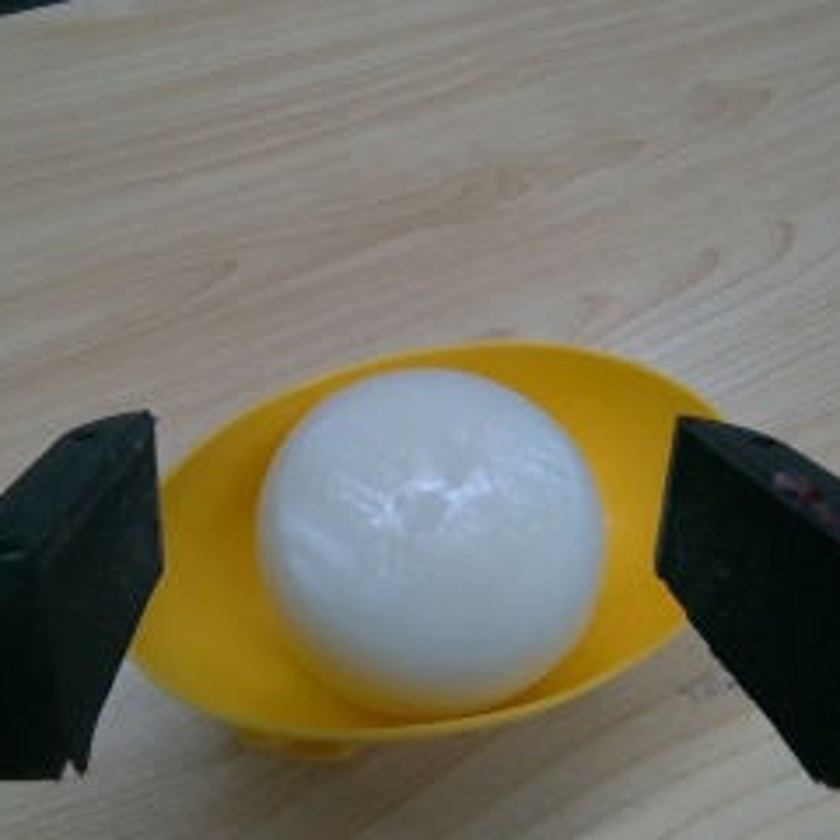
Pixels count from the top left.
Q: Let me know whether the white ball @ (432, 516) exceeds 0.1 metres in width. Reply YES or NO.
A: NO
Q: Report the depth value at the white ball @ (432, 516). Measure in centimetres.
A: ~13.4 centimetres
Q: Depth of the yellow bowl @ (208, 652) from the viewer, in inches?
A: ~5.7 inches
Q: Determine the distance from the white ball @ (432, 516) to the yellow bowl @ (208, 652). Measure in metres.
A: ~0.051 metres
